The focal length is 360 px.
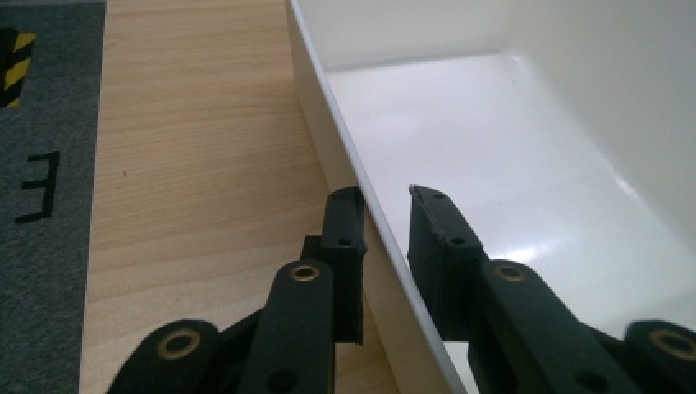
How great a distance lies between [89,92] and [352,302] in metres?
1.236

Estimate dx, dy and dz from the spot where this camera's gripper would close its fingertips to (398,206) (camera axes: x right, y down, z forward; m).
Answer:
(0.018, -0.002, 0.085)

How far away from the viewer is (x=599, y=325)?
6.75 inches

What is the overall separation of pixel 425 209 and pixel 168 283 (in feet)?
0.438

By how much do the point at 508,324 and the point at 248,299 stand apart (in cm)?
13.2

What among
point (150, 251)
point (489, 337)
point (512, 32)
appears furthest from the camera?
point (512, 32)

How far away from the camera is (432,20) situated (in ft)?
0.799

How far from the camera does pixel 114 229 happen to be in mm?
176

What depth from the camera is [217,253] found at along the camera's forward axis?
0.574 feet

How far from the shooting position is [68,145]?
2.994 ft

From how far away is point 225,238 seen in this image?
0.589 feet

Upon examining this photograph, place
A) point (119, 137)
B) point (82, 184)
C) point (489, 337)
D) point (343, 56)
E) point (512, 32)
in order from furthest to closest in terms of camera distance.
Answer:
point (82, 184) > point (512, 32) > point (343, 56) > point (119, 137) > point (489, 337)

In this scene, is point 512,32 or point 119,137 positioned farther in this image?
point 512,32

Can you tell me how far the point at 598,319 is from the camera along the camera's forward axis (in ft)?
0.567

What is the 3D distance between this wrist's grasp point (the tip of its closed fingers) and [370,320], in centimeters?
7.1

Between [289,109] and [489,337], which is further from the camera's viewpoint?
[289,109]

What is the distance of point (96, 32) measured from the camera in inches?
45.10

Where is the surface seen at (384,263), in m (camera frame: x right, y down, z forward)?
(0.009, 0.017, 0.091)

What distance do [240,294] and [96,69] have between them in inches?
47.89

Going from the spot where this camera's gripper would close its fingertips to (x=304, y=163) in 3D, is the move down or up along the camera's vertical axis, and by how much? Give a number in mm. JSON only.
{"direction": "up", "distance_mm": 27}

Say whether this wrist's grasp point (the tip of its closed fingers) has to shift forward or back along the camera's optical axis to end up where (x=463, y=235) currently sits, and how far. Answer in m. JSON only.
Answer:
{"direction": "back", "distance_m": 0.035}

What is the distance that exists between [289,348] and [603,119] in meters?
0.255

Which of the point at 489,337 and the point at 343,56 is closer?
the point at 489,337

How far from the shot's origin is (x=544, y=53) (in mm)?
255

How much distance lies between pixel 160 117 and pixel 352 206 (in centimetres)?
17.8

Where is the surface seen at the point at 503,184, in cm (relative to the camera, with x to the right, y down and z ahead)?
(9.1, -0.7, 21.1)

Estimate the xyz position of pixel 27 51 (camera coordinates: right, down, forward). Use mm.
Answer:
(-970, -437, 1067)
